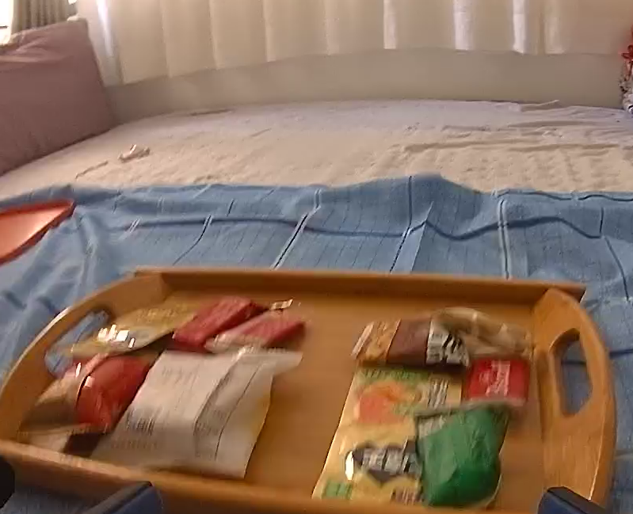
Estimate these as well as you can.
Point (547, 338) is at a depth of 14.3 inches.
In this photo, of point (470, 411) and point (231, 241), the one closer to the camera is point (470, 411).
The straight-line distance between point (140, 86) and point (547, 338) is 66.5 inches.
